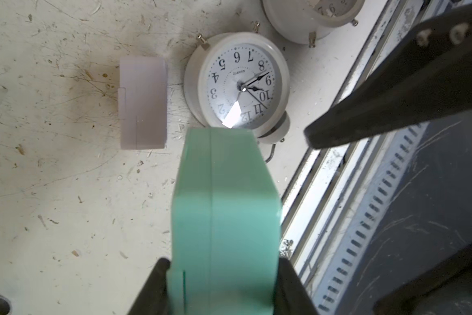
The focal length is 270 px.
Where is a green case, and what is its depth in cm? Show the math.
Pixel: (222, 272)
Opposite edges: (172, 242), (278, 250)
Size in the image = √((278 - 172)² + (250 - 242)²) = 106 px
Actual size ≈ 2.9 cm
Distance from the camera = focal length · actual size / size in the image = 270 · 2.9 / 106 = 7.4 cm
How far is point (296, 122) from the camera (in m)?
0.28
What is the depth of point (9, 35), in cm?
20.5
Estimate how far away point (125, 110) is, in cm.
17.9
